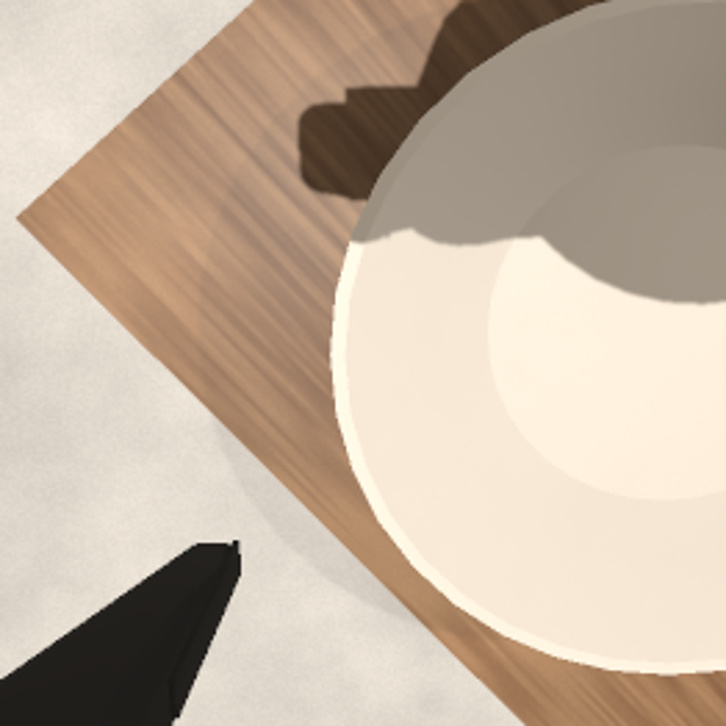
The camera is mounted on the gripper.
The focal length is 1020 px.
Camera distance of the plate at pixel (691, 328)? A rough figure will do.
Answer: 226 mm
Checking: how far is the spot at pixel (397, 417) from my camera right now? A rough figure will do.
Answer: 224 mm
Work out how far the spot at pixel (217, 389) is from the camera's viewpoint. A rough figure will do.
Answer: 244 mm
Please tell me the depth of the spot at pixel (34, 223) as seen from the camera. A rough figure will do.
Answer: 233 mm
Give me the depth of the spot at pixel (699, 48). A rough figure will do.
Answer: 193 mm
